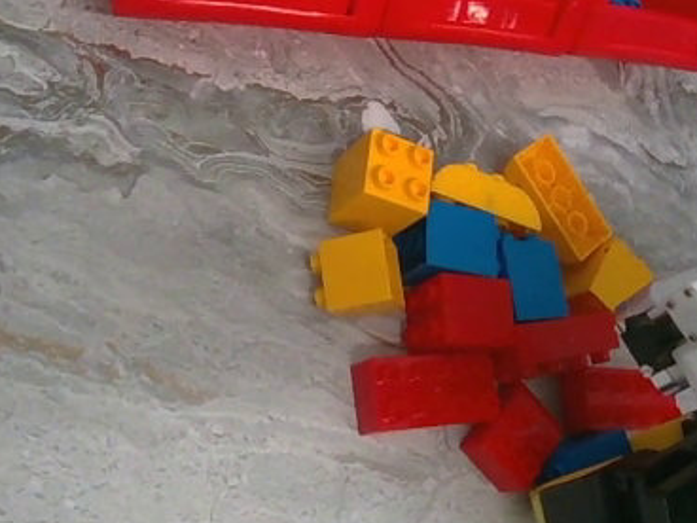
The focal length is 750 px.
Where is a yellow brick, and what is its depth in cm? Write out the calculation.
Pixel: (381, 175)
Edges: (376, 226), (387, 132)
Apparent size = √((387 − 376)² + (226 − 132)²) = 95 px
Actual size ≈ 4.1 cm
Depth = focal length × actual size ÷ apparent size = 750 × 4.1 ÷ 95 = 32.4 cm
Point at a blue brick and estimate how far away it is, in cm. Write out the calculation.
Pixel: (453, 239)
Edges: (442, 201), (450, 270)
Apparent size = √((450 − 442)² + (270 − 201)²) = 69 px
Actual size ≈ 3.2 cm
Depth = focal length × actual size ÷ apparent size = 750 × 3.2 ÷ 69 = 34.8 cm
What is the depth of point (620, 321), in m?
0.29
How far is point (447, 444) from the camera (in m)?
0.35
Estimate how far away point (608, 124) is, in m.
0.45
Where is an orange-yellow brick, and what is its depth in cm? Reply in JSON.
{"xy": [614, 273], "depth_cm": 38.2}
